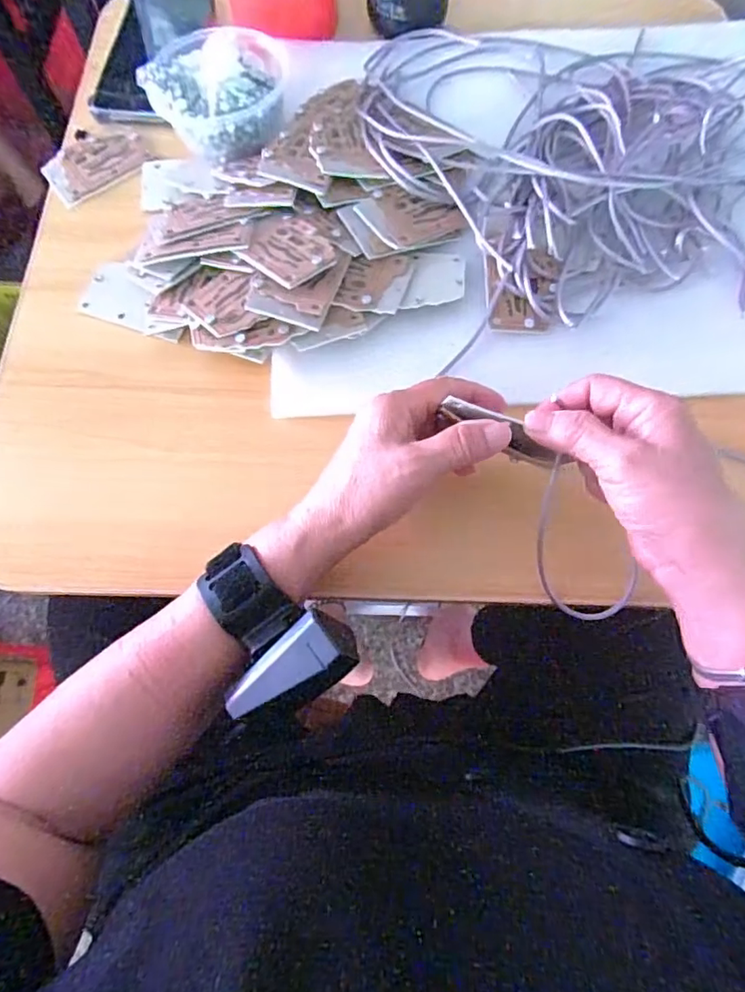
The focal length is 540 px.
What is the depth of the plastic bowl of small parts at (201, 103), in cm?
43.1
